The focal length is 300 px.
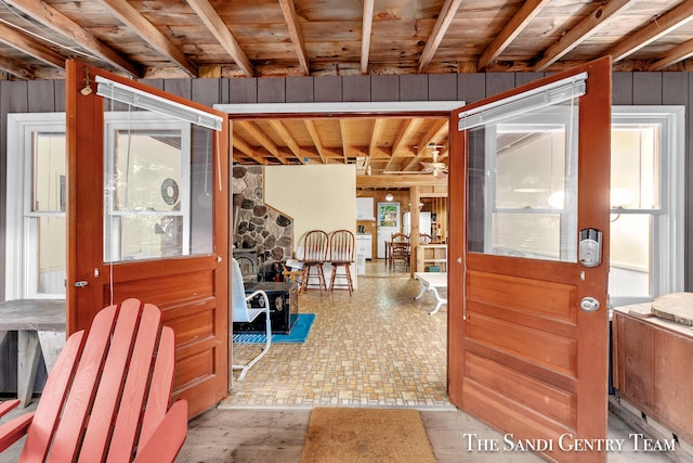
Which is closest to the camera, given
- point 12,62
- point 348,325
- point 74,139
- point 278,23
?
point 74,139

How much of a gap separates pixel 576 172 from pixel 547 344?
2.90ft

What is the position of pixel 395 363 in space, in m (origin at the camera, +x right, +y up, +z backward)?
(0.43, -1.16, -2.61)

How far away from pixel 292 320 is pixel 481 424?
2.25 meters

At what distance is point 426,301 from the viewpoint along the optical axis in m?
4.67

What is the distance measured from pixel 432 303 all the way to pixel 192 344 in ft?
11.8

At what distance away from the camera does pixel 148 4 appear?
1548 millimetres

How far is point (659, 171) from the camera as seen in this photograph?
205cm

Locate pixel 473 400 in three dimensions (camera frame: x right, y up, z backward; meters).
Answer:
(0.80, -1.06, -1.87)

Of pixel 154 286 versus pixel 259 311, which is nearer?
pixel 154 286

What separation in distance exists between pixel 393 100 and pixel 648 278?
87.0 inches

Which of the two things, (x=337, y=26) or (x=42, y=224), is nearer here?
(x=337, y=26)

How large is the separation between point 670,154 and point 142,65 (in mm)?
3718

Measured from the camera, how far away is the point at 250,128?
365 centimetres

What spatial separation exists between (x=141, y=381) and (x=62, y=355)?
0.37 m

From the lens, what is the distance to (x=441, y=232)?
1075 centimetres

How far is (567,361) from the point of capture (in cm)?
147

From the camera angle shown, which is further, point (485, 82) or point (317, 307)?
point (317, 307)

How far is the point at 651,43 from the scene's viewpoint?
6.12ft

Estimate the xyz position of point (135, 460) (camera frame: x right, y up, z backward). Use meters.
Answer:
(-0.59, -0.64, -0.83)

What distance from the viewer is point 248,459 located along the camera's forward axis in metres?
1.56

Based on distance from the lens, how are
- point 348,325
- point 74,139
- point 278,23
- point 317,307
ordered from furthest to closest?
1. point 317,307
2. point 348,325
3. point 278,23
4. point 74,139

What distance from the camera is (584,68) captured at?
54.8 inches
